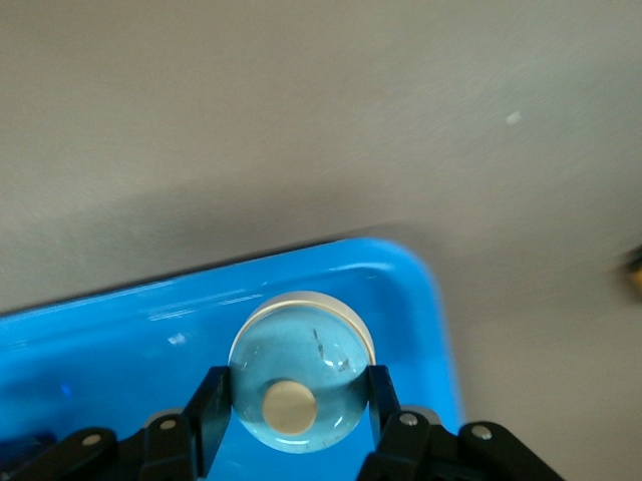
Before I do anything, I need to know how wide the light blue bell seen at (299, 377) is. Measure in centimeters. 5.4 centimeters
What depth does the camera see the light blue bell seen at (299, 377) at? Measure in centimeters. 13.6 centimeters
